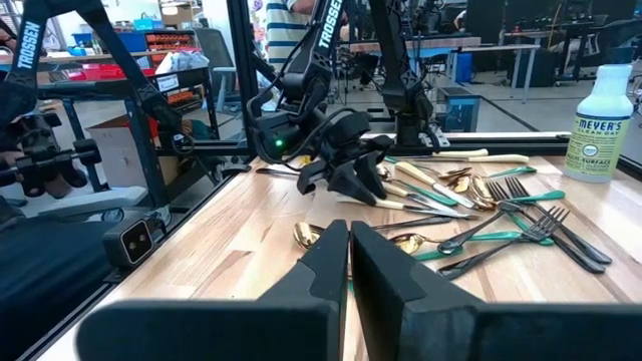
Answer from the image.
distance from camera to the spot at (538, 25) = 4225mm
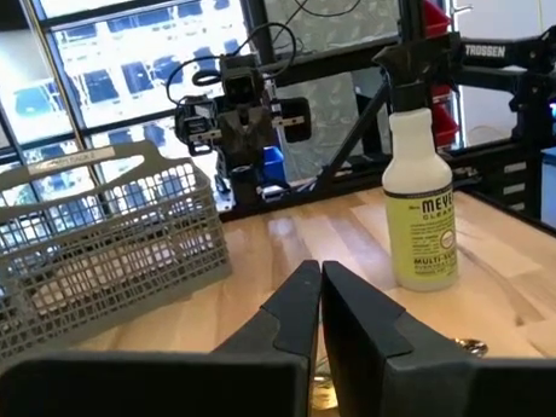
distance from camera to the spot at (183, 370) = 36mm
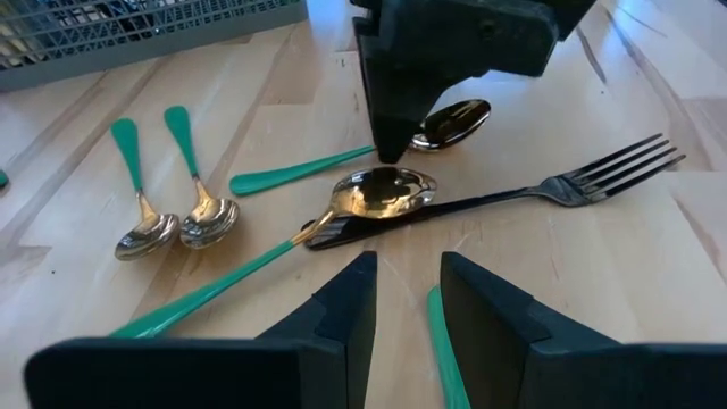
distance from camera to the spot at (476, 116) = 240mm
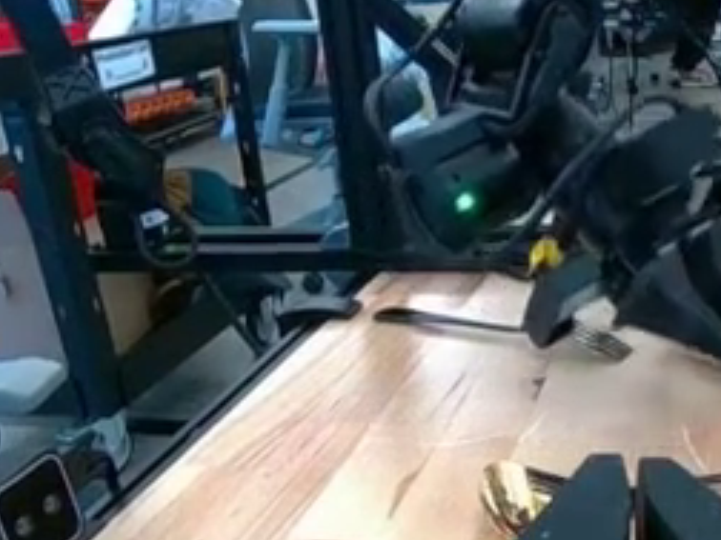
distance from camera to the spot at (12, 235) = 1994mm
